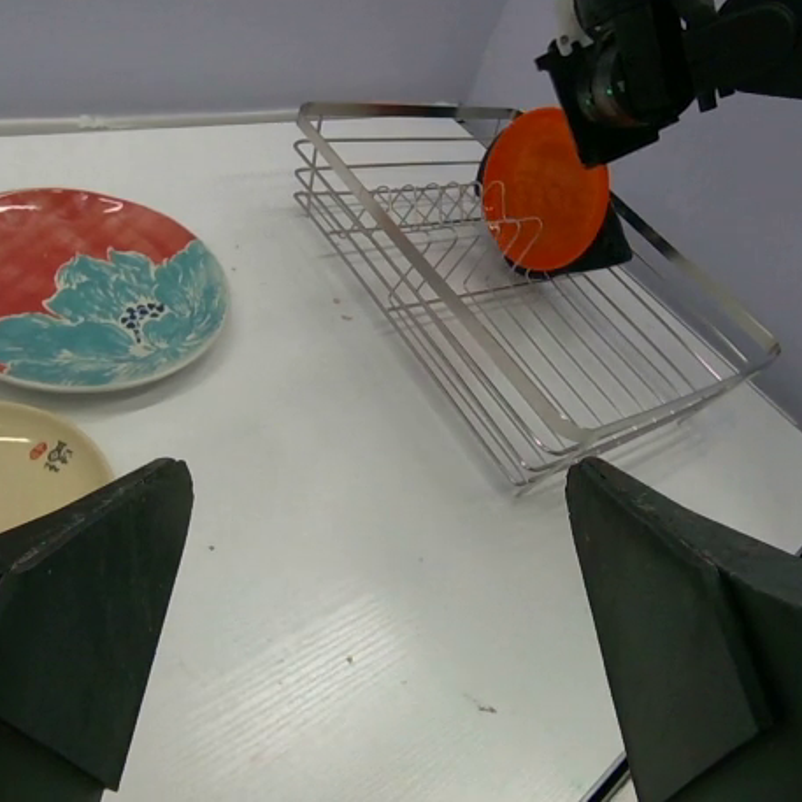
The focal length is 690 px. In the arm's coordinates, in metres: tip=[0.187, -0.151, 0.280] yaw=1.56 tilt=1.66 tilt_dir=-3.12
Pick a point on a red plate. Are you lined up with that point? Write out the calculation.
Red plate: pixel (69, 286)
Where the gripper would land if lowered vertically: (211, 794)
Gap right in the picture ≈ -0.170 m
Gap up in the picture ≈ 0.321 m
Picture right, in the arm's axes = (cos(yaw), sin(yaw)) = (cos(1.56), sin(1.56)) = (0.011, 1.000)
Picture up, in the arm's axes = (-sin(yaw), cos(yaw)) = (-1.000, 0.011)
Move = gap right × picture right + gap up × picture up = -0.170 × (0.011, 1.000) + 0.321 × (-1.000, 0.011) = (-0.323, -0.166) m
Goal = tip + move = (0.187, -0.151) + (-0.323, -0.166) = (-0.136, -0.317) m
Length of the move = √((-0.323)² + (-0.166)²) = 0.363 m
Lined up (within 0.02 m)? 0.363 ≥ 0.02, so no
